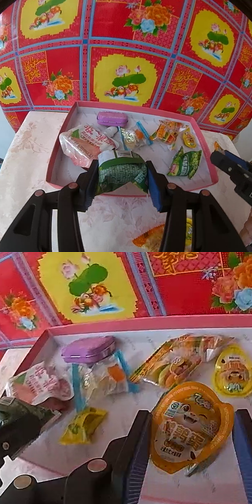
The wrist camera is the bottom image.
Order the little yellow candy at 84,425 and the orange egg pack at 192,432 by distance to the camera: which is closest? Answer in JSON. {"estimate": "orange egg pack"}
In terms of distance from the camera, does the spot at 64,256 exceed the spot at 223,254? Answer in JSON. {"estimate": true}
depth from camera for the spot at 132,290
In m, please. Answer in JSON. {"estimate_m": 0.247}
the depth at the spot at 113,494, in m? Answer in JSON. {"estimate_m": 0.072}
